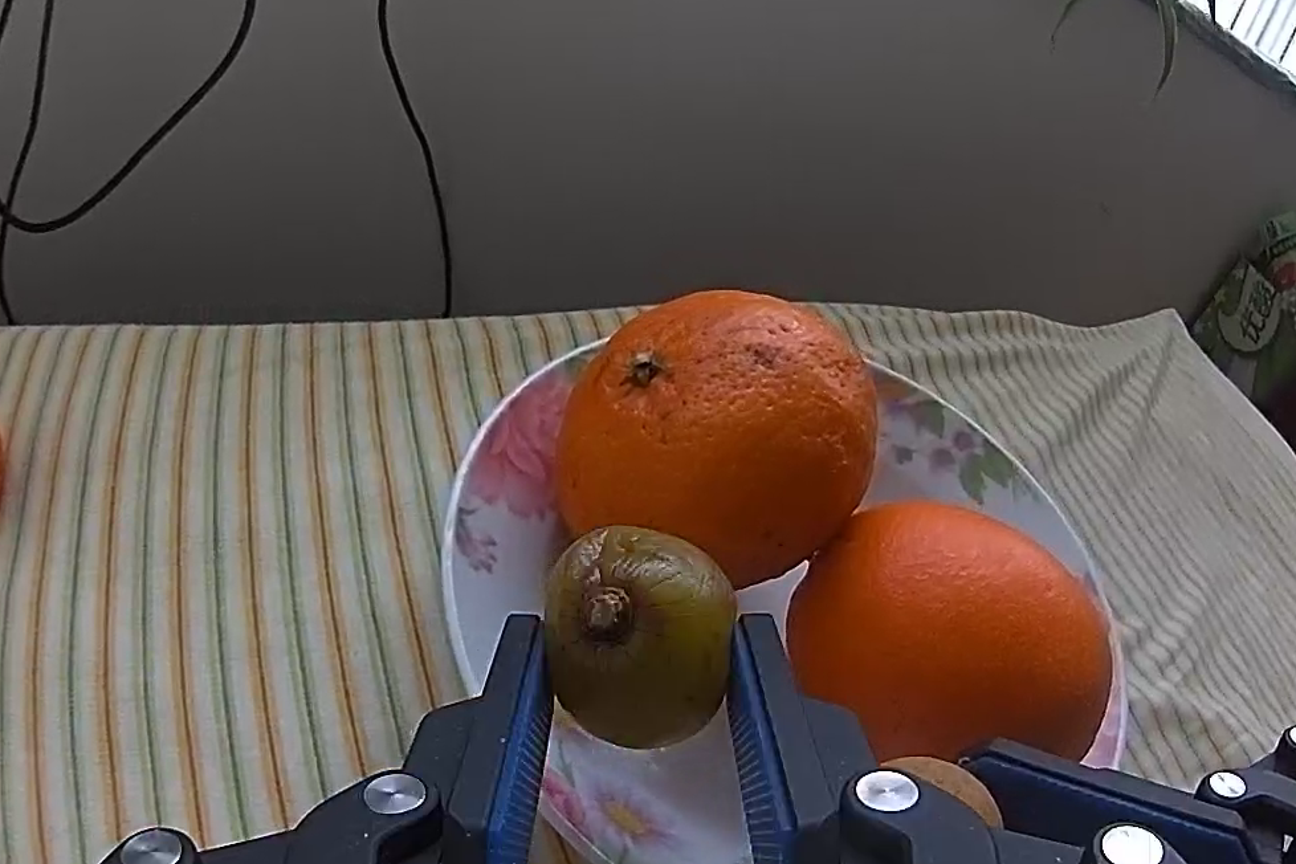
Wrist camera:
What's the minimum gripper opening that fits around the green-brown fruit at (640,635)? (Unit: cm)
approx. 2.6 cm
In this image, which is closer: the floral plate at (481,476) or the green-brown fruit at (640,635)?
the green-brown fruit
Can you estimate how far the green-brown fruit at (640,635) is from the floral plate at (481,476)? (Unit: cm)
approx. 8.4 cm
